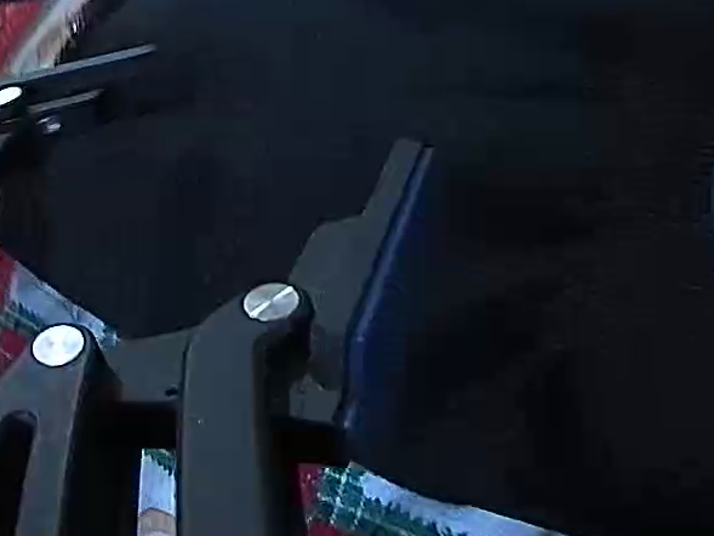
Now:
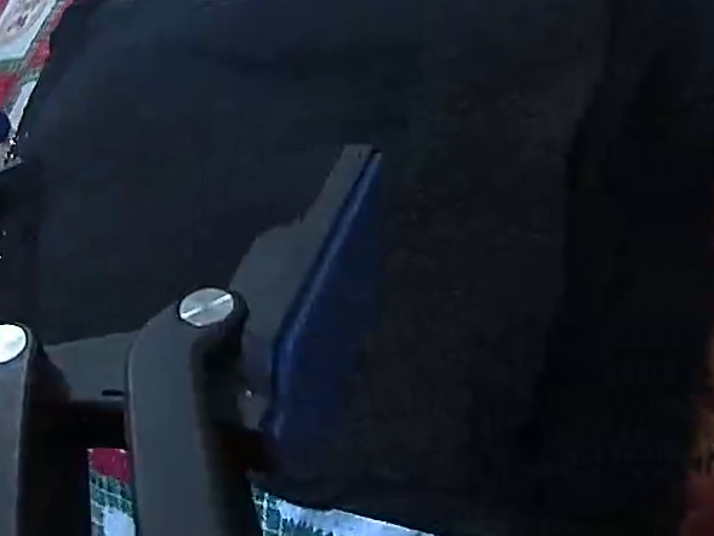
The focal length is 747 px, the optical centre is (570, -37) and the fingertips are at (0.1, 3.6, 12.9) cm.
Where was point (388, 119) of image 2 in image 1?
[566, 89]
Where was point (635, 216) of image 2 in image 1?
out of view
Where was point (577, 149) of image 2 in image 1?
out of view
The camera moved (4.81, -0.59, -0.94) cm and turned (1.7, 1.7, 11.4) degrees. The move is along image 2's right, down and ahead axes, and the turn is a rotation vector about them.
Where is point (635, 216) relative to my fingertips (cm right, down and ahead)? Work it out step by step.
In image 1: out of view, so can't triangulate
Depth ≈ 13.4 cm
Right of the camera ≈ 1.2 cm
Down from the camera ≈ 4.7 cm
Offset = (right, down, depth) - fingertips = (1.2, 4.7, 13.4) - (0.1, 3.6, 12.9) = (1.1, 1.1, 0.5) cm
Would the fingertips close on that exact spot? maybe
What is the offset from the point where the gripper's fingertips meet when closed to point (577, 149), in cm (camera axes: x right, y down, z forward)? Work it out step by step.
In image 1: out of view, so can't triangulate
Depth ≈ 13.5 cm
Right of the camera = (x - centre x) × depth / focal length = (577 - 570) × 13.5 / 747 = 0.1 cm
Down from the camera = (y - centre y) × depth / focal length = (149 - (-37)) × 13.5 / 747 = 3.4 cm
Offset = (right, down, depth) - fingertips = (0.1, 3.4, 13.5) - (0.1, 3.6, 12.9) = (0.0, -0.2, 0.6) cm
Would the fingertips close on that exact spot? maybe
